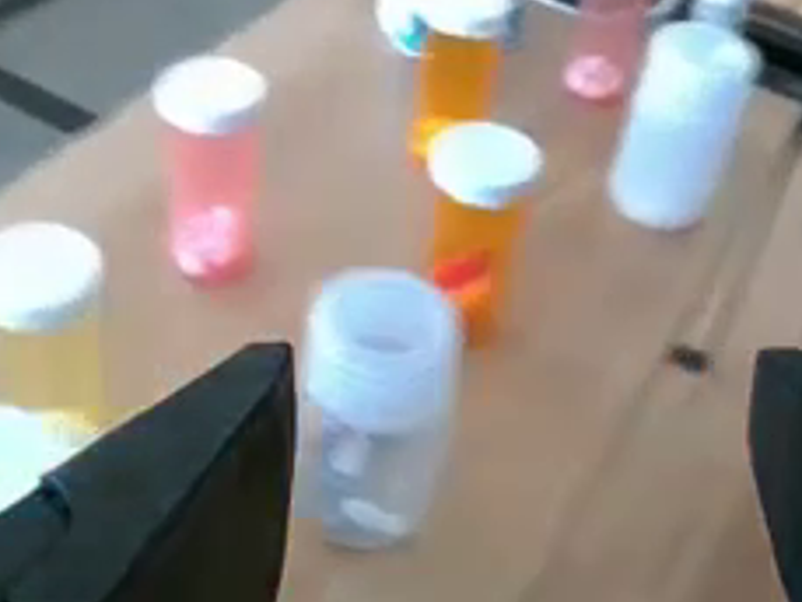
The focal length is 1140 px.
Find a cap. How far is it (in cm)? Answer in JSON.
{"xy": [211, 89], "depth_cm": 29.9}
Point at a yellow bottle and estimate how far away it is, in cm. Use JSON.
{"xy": [33, 271], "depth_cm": 23.9}
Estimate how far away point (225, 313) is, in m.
0.321
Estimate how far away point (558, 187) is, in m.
0.383
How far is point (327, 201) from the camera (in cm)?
36.5
